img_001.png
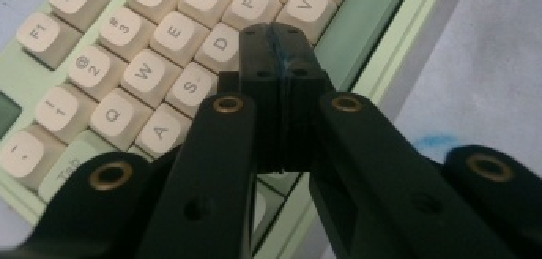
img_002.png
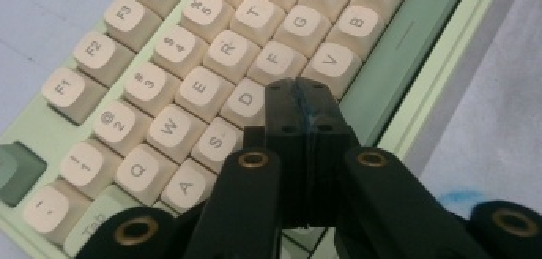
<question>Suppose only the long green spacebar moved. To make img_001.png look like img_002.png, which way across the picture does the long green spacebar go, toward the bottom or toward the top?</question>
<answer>Toward the bottom</answer>
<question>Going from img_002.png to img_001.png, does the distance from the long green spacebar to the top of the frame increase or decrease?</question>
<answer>Decrease</answer>
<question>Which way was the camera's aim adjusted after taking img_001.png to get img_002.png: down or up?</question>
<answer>Up</answer>
